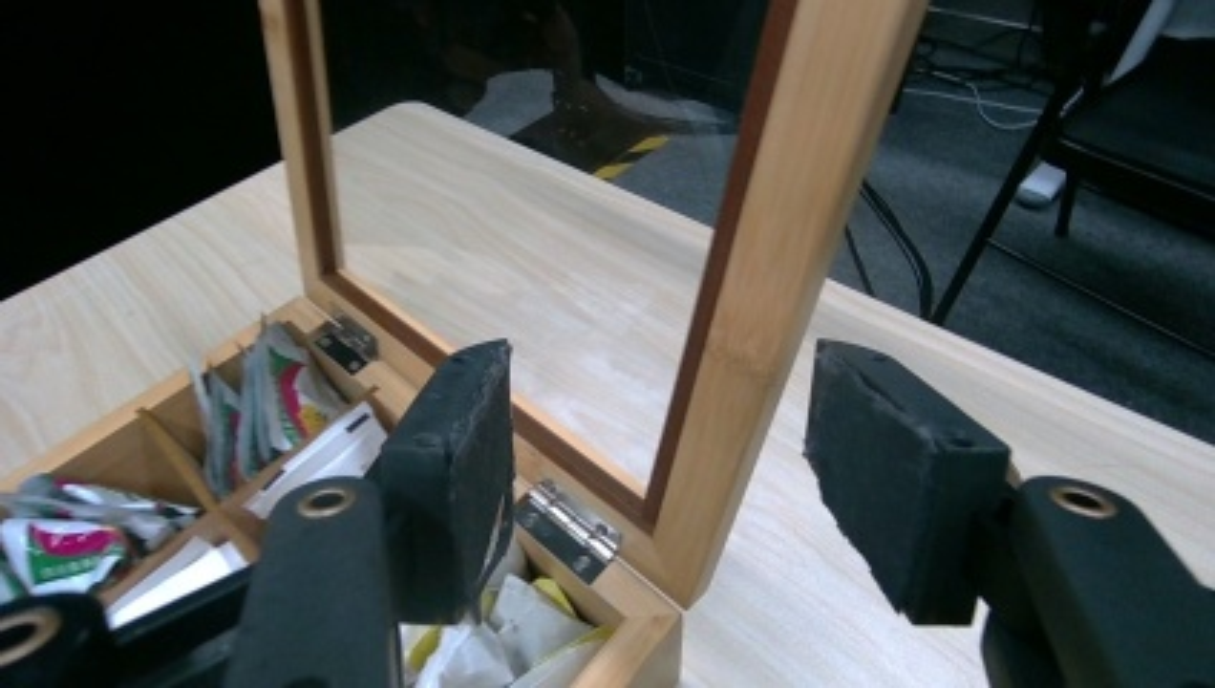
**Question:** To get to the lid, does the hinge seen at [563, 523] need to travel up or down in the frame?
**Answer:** up

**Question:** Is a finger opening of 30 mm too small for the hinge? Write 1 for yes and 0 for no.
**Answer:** 0

